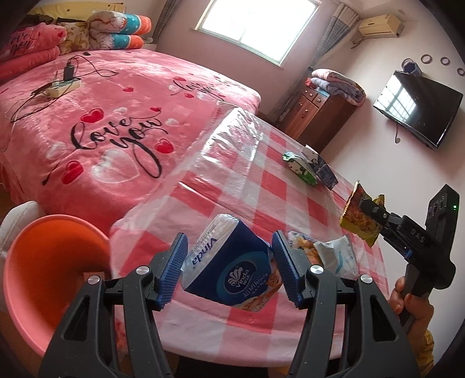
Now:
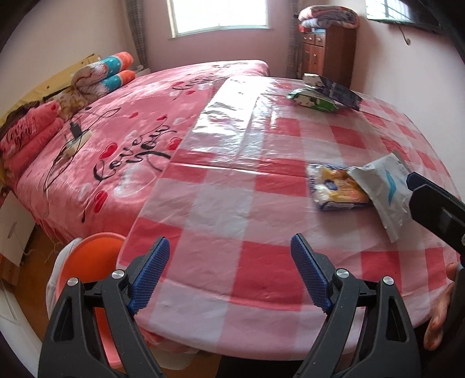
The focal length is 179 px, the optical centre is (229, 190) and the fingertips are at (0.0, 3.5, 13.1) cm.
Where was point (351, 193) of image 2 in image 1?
[312, 260]
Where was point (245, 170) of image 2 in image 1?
[244, 218]
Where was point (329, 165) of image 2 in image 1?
[302, 234]
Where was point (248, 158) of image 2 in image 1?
[247, 207]
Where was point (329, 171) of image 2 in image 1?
[302, 240]
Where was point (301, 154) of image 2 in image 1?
[283, 218]
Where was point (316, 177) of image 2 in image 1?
[294, 243]
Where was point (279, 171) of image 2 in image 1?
[268, 228]
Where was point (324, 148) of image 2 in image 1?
[299, 217]
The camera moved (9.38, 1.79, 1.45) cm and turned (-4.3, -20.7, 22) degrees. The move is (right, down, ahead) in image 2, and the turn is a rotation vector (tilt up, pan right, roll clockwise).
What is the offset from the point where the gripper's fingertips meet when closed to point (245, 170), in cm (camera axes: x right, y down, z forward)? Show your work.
Same point in image 1: (244, 218)
Lens distortion: small
Corrected for the turn = (244, 218) rotated by (4.3, 20.7, -22) degrees = (321, 185)
Disparity in x = 321 - 245 = 76 px
Pixels from centre = 321 - 229 = 92 px
Depth = (focal length * move right - pixels from centre * move ahead) / disparity = (179 * 9.38 - 92 * 1.45) / 76 = (1679.02 - 133.4) / 76 = 1545.62 / 76 = 20.3 cm
Right of the camera = (x - centre x) * depth / focal length = (245 - 229) * 20.3 / 179 = 1.8 cm
Down from the camera = (y - centre y) * depth / focal length = (170 - 190) * 20.3 / 179 = -2.3 cm
Offset = (right, down, depth) - fingertips = (1.8, -2.3, 20.3) - (0.0, 3.5, 13.1) = (1.8, -5.8, 7.2) cm
Is that point where the fingertips would close? no
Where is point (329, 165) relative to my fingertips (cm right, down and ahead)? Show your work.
Same point in image 1: (302, 234)
Lens distortion: noticeable, but triangulation still works here
Corrected for the turn = (302, 234) rotated by (4.3, 20.7, -22) degrees = (405, 177)
Disparity in x = 405 - 329 = 76 px
Pixels from centre = 405 - 229 = 176 px
Depth = (focal length * move right - pixels from centre * move ahead) / disparity = (179 * 9.38 - 176 * 1.45) / 76 = (1679.02 - 255.2) / 76 = 1423.82 / 76 = 18.7 cm
Right of the camera: about 11.8 cm
Down from the camera: about -2.9 cm
Offset = (right, down, depth) - fingertips = (11.8, -2.9, 18.7) - (0.0, 3.5, 13.1) = (11.8, -6.4, 5.6) cm
Is that point where the fingertips would close? no
